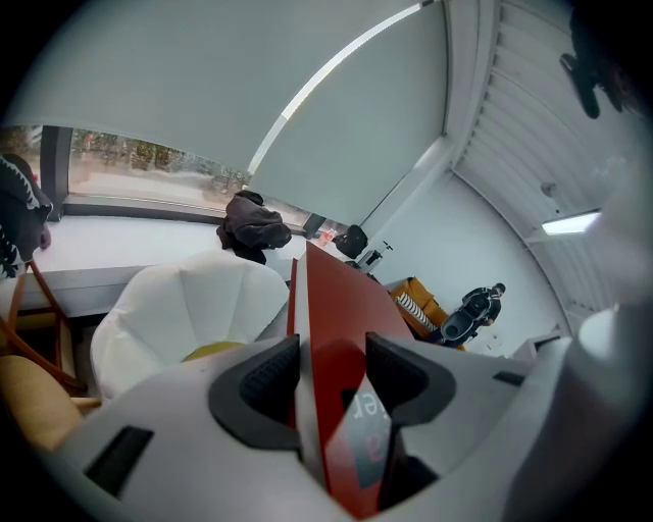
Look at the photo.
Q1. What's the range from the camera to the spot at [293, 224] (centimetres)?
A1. The camera is 139.9 cm from the spot at [293, 224].

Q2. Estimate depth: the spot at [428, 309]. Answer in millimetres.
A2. Its depth is about 2414 mm.

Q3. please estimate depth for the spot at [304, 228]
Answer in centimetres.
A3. About 147.6 cm from the camera.

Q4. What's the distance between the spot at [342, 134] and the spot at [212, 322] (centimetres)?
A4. I'd say 117.6 cm.

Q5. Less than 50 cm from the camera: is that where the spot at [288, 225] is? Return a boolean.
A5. false

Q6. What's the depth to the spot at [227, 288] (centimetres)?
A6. It's 53.4 cm away.

